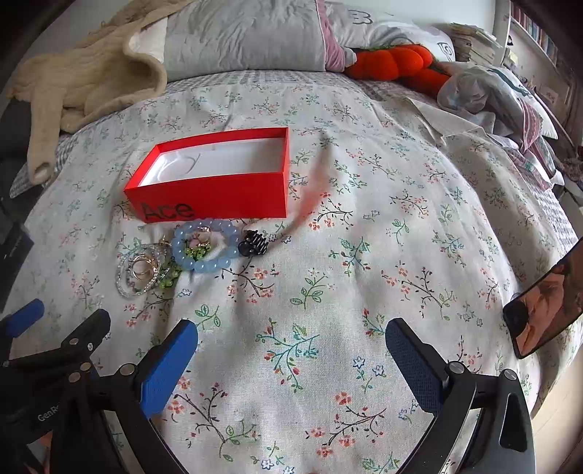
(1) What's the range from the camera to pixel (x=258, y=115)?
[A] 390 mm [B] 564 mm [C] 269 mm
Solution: [A]
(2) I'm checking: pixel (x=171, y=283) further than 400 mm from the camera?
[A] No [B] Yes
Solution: [A]
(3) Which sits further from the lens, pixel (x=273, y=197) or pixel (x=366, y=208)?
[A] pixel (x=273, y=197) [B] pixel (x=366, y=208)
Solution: [B]
